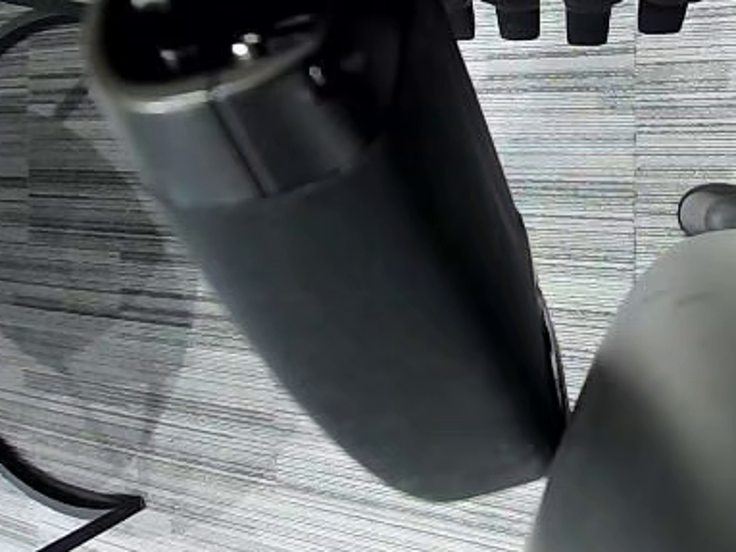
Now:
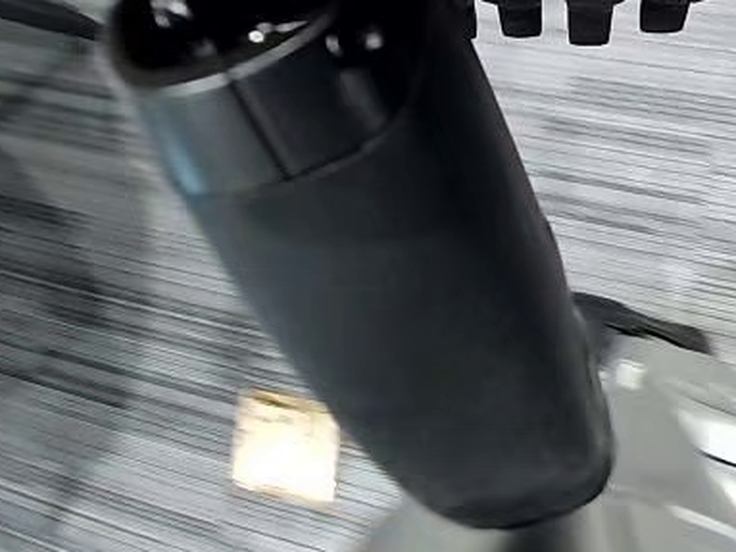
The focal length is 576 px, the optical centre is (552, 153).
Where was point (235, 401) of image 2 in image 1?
hidden
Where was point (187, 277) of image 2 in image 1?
hidden
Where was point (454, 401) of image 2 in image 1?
on the gripper
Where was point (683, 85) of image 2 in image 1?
out of view
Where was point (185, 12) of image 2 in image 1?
on the gripper
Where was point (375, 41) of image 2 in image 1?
on the gripper
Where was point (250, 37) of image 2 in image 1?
on the gripper
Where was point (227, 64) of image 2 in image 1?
on the gripper
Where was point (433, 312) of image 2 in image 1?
on the gripper
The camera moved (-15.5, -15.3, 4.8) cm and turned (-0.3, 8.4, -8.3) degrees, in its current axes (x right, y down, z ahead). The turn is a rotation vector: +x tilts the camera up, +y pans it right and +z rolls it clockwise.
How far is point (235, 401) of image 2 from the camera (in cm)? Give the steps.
Same point in image 1: hidden, so can't triangulate
Depth ~ 67.6 cm
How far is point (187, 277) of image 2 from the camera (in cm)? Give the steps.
Same point in image 1: hidden, so can't triangulate
Depth ~ 69.7 cm
